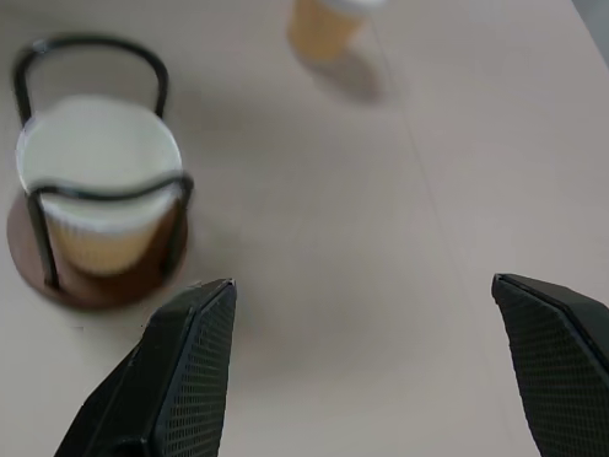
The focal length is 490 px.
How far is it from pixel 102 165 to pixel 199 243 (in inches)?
4.23

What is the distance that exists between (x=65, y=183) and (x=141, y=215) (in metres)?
0.033

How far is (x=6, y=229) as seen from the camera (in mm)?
276

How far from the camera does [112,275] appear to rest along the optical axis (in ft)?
0.919

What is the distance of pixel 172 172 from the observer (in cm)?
22.0

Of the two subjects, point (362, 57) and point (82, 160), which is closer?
point (82, 160)

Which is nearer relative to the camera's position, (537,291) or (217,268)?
(537,291)

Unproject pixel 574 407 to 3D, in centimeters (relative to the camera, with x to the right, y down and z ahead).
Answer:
(4.1, 2.7, 7.3)

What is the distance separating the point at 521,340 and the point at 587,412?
24 mm

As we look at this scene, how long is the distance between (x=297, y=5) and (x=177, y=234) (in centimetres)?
22.2

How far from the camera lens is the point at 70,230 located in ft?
0.710

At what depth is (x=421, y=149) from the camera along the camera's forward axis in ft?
1.427

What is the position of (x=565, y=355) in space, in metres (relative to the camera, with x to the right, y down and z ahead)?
(0.041, 0.020, 0.075)

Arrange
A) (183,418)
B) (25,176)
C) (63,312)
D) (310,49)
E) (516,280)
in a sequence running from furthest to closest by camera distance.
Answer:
1. (310,49)
2. (63,312)
3. (25,176)
4. (516,280)
5. (183,418)

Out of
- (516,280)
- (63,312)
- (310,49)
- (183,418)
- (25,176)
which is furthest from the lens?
(310,49)

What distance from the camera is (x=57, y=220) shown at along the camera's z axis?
8.26 inches

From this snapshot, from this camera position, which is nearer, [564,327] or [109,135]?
[564,327]

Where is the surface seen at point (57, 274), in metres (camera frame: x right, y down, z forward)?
(-0.133, 0.025, 0.263)

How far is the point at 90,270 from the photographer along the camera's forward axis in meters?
0.271

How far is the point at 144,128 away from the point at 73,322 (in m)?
0.122

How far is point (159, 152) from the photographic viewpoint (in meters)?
0.224

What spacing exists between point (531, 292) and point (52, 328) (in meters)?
0.257

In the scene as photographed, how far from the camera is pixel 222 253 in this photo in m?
0.317
